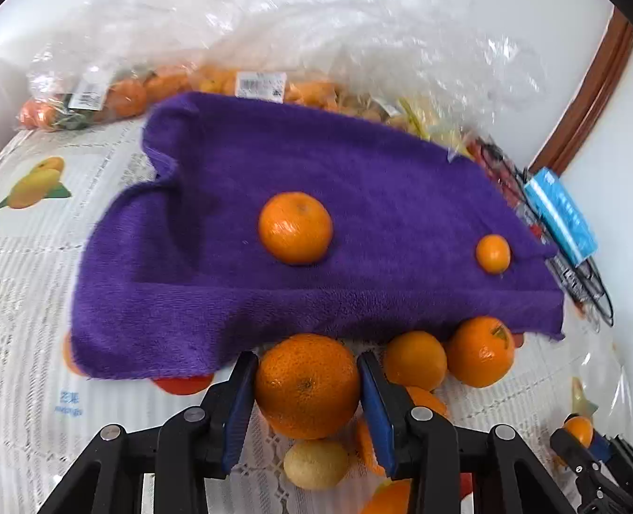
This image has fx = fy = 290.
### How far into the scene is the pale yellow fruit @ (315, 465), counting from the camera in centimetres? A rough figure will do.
8 cm.

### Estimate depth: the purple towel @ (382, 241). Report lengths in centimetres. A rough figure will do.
20 cm.

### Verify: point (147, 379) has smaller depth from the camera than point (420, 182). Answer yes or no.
Yes.

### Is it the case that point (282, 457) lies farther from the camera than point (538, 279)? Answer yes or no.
No.

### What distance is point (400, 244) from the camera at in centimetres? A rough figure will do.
21 cm.

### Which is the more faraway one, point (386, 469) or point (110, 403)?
Point (110, 403).

